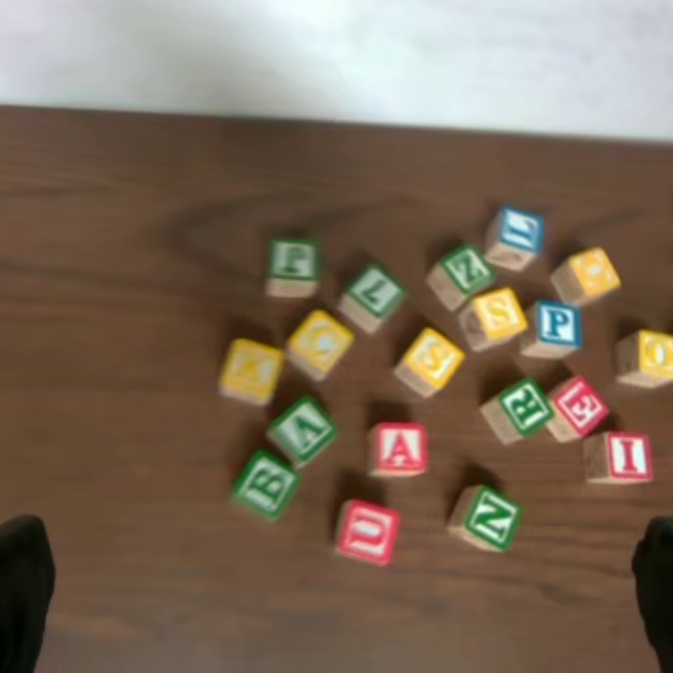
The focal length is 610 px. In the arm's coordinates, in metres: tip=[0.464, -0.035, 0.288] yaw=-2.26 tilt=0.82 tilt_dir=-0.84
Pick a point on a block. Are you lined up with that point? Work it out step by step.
Block: pixel (253, 363)
Where the gripper would land if lowered straight down: (256, 558)
Error right in the picture ≈ -0.009 m
Error up in the picture ≈ 0.112 m
Picture right, in the arm's axes = (cos(yaw), sin(yaw)) = (cos(-2.26), sin(-2.26)) = (-0.636, -0.772)
Picture up, in the arm's axes = (-sin(yaw), cos(yaw)) = (0.772, -0.636)
Move = error right × picture right + error up × picture up = -0.009 × (-0.636, -0.772) + 0.112 × (0.772, -0.636) = (0.092, -0.064) m
New position = tip + move = (0.464, -0.035) + (0.092, -0.064) = (0.556, -0.099) m
Length of the move = √(0.092² + (-0.064)²) = 0.112 m
Lined up (within 0.02 m)? 0.112 ≥ 0.02, so no
